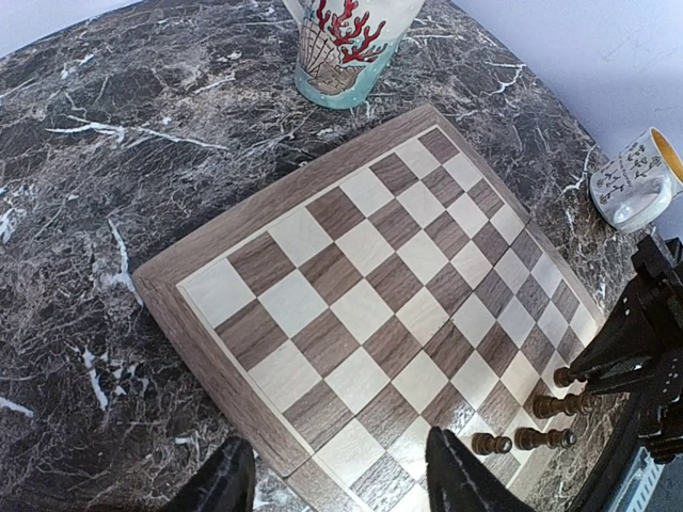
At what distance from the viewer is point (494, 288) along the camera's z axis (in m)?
0.255

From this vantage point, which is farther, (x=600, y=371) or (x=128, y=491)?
(x=600, y=371)

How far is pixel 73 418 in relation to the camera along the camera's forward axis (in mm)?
171

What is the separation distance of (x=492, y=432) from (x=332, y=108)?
0.977ft

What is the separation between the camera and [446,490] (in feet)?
0.252

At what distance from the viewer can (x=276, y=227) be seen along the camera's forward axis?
22.4 cm

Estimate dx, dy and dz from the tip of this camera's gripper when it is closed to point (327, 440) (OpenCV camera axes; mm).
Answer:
(-5, 47, 93)

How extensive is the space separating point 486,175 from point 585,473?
0.293 m

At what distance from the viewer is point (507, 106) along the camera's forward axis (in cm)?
41.2

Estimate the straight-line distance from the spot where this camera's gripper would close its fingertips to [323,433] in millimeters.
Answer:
104

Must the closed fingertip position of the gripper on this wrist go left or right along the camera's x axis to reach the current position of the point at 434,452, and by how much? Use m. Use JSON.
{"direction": "right", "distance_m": 0.026}

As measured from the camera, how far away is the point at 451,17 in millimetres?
488

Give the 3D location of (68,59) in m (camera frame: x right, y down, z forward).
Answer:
(-0.272, -0.205, 0.271)

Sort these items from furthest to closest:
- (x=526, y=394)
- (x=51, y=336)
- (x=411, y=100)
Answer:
1. (x=411, y=100)
2. (x=526, y=394)
3. (x=51, y=336)

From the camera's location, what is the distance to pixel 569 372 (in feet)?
0.721

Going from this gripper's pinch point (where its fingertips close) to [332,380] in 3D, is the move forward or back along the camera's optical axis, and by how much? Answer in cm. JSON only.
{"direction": "forward", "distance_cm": 10.7}

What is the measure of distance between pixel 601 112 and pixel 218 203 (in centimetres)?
59.5

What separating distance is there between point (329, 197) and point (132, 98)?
0.668 ft

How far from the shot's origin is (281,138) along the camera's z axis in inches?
11.47

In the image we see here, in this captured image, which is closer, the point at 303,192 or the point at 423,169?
the point at 303,192

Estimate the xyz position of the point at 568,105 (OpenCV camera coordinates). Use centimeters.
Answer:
(39.1, -25.2, 48.5)

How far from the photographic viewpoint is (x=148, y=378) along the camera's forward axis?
0.196 m

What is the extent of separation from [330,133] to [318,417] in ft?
0.750

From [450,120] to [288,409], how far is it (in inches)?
12.81

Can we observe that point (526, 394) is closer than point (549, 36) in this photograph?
Yes

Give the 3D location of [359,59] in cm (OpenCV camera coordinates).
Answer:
(2.1, -15.7, 26.1)

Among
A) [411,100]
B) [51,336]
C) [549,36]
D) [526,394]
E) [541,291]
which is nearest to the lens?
[51,336]
